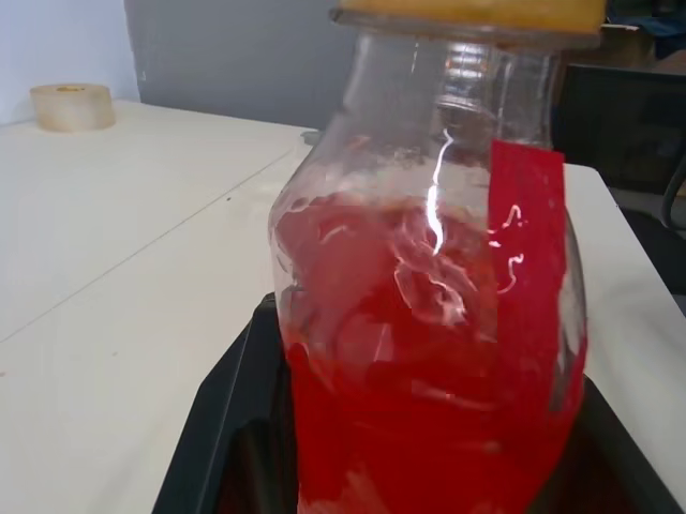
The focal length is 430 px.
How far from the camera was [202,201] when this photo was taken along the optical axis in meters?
0.41

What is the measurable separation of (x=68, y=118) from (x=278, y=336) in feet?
2.17

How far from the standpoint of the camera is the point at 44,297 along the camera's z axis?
27.2cm

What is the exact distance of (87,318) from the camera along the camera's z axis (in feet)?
0.85

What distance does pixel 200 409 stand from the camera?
0.06m

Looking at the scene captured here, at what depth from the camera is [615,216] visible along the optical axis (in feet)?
1.42

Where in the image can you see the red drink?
(429, 408)

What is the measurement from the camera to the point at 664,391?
22.8 centimetres

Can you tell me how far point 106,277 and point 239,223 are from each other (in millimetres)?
119

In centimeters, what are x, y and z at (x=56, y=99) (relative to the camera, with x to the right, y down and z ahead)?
(-38.8, -21.7, 56.5)

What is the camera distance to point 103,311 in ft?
0.87

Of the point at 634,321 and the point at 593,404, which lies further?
the point at 634,321

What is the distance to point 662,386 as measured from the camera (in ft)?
0.76

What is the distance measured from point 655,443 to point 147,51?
0.85 meters

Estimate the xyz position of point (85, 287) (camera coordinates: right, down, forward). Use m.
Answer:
(-0.174, 0.019, 0.283)

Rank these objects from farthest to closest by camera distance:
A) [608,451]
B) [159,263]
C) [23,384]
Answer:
1. [159,263]
2. [23,384]
3. [608,451]

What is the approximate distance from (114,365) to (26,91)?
1.961ft
